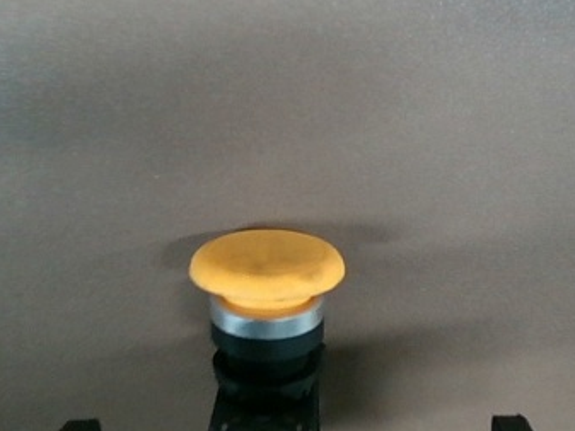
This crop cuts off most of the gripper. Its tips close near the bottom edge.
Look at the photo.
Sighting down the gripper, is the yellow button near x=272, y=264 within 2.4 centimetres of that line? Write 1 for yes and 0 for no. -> 0
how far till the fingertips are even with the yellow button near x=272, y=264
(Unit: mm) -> I'd say 5 millimetres.
